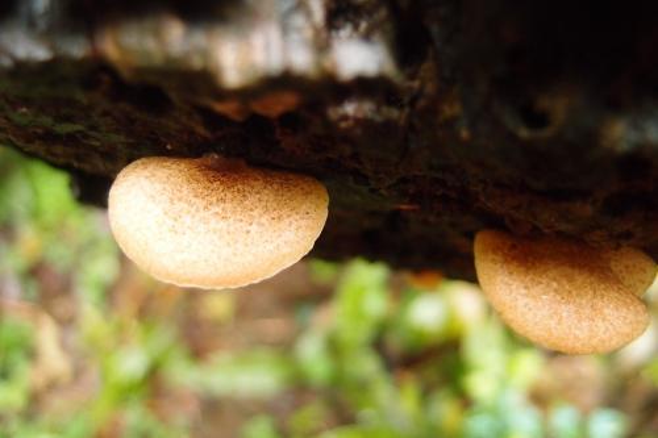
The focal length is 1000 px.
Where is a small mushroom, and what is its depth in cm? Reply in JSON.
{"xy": [213, 220], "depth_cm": 11.5}
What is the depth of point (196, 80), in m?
0.097
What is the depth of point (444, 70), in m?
0.097
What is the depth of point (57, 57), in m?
0.100
